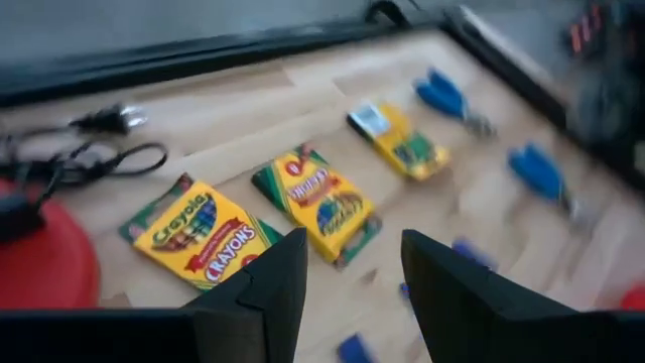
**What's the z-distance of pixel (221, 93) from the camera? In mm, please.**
Depth: 352 millimeters.

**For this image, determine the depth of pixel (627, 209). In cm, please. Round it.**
Looks like 48 centimeters.

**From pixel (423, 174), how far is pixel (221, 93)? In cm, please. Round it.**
Roughly 24 centimeters.

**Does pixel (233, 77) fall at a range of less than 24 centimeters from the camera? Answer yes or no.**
no

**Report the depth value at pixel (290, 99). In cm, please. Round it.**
Roughly 38 centimeters.

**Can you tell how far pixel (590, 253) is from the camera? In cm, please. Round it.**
Around 40 centimeters.

